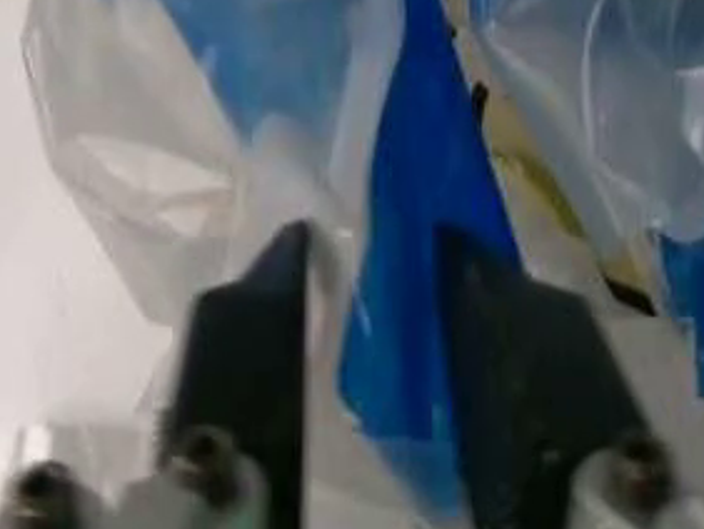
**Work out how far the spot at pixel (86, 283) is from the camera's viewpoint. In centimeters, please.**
roughly 55.1 cm

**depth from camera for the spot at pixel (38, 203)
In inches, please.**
roughly 22.6 in

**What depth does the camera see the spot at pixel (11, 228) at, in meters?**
roughly 0.560 m

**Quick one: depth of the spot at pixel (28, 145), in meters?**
roughly 0.600 m

